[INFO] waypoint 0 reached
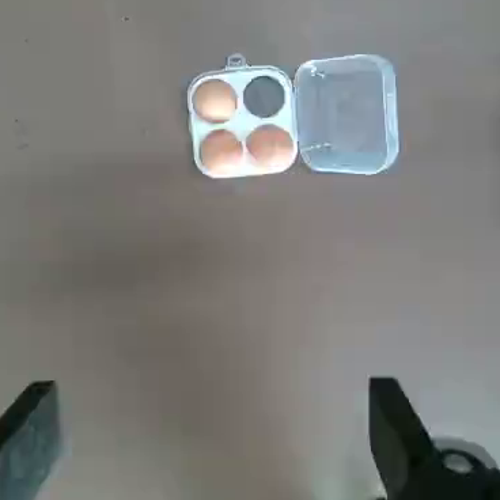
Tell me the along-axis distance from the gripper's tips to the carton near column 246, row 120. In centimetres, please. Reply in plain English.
The carton near column 246, row 120 is 37.1 cm ahead.
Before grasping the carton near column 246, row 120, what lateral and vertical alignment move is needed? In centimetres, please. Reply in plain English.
Slide 0.6 cm to the right and 8.8 cm up.
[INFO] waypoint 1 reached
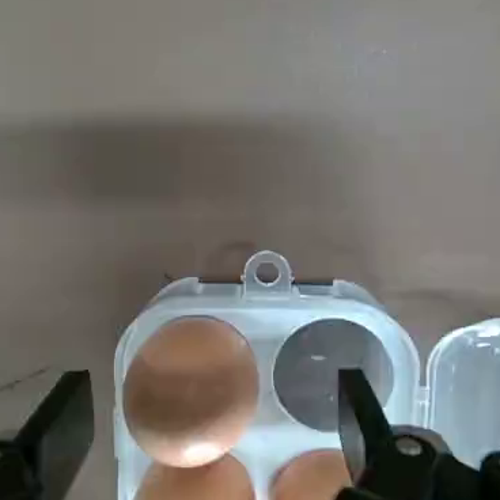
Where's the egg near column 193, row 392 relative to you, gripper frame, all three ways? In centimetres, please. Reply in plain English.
To get to the egg near column 193, row 392: 0.8 cm to the left, 0.3 cm down and 0.1 cm forward.
